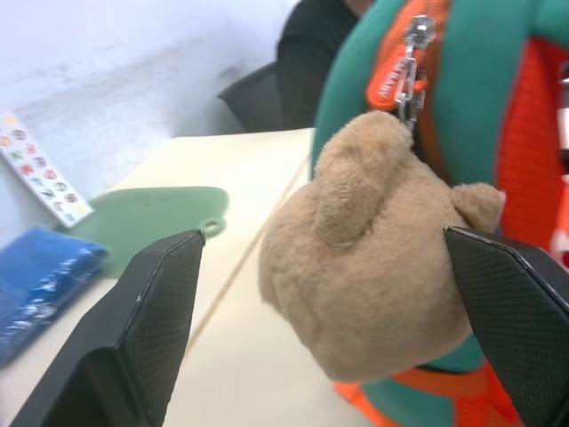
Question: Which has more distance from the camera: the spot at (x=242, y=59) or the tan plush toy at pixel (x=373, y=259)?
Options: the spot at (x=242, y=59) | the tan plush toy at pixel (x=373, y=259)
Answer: the spot at (x=242, y=59)

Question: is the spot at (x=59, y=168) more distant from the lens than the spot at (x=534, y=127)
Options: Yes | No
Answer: Yes

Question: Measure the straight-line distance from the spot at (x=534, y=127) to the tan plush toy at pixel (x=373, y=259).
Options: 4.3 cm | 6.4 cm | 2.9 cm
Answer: 6.4 cm

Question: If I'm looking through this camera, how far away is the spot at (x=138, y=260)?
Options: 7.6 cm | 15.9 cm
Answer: 7.6 cm

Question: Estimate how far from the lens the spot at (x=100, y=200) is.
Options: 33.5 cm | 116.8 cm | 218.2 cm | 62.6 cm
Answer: 62.6 cm

